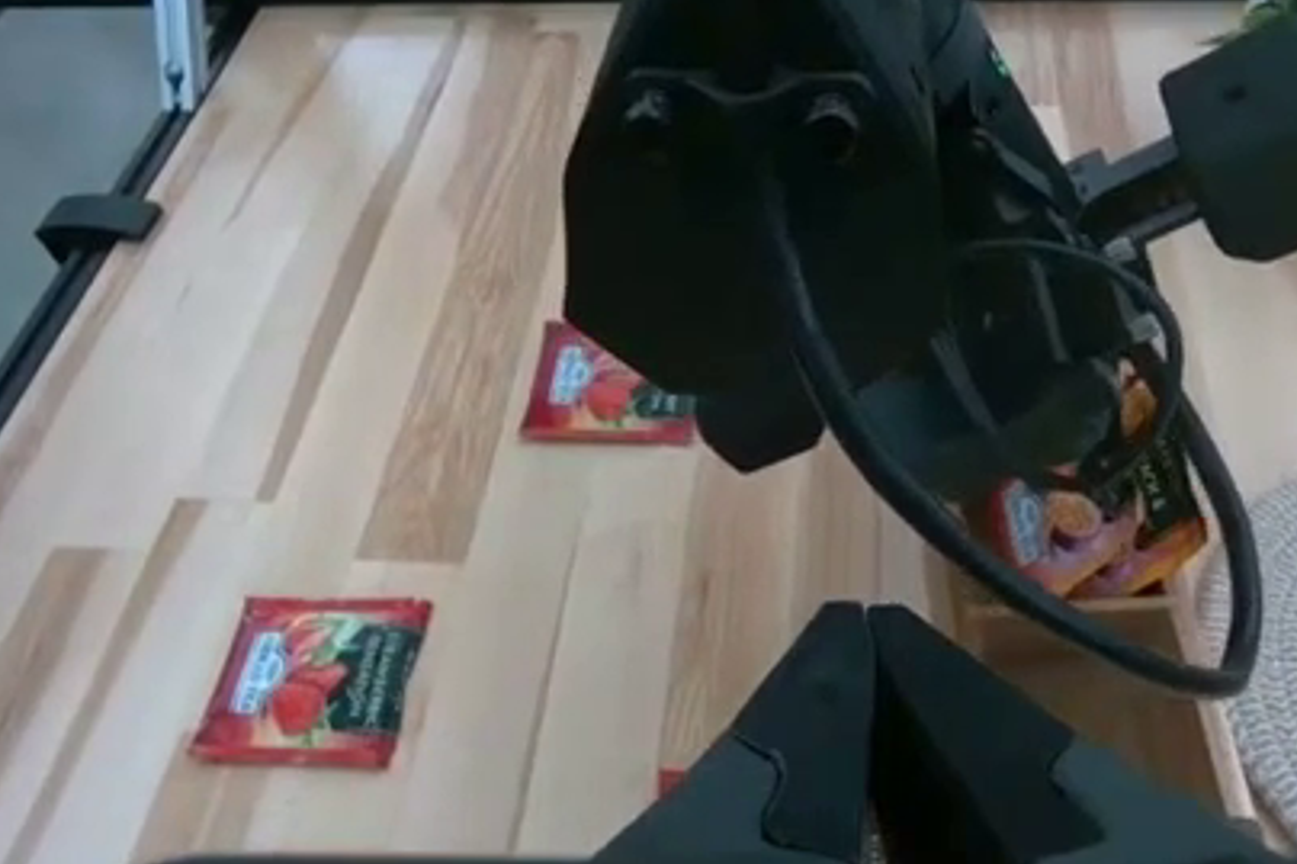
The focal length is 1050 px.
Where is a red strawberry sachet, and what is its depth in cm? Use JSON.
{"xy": [306, 698], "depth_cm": 38.0}
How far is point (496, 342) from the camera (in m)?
0.484
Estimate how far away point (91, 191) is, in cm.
58.7
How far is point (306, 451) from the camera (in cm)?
45.1
